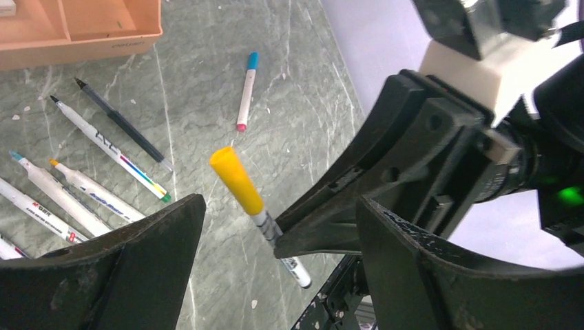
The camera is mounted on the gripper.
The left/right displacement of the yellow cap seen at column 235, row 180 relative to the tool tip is 0.019 m left.
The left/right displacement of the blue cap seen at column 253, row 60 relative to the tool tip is 0.051 m left.
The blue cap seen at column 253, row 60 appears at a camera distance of 0.422 m.
